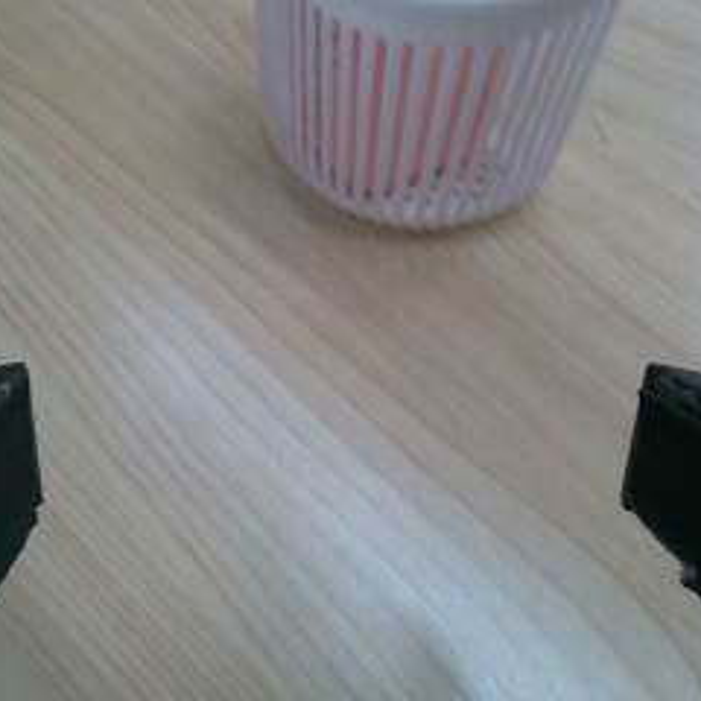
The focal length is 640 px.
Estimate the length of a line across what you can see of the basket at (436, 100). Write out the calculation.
True span: about 10.6 cm
Edge pixels: (264, 115), (573, 115)
Span in the image = 573 - 264 = 309 px
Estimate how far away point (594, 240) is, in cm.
22.8
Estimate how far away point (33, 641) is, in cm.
16.2
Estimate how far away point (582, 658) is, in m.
0.154
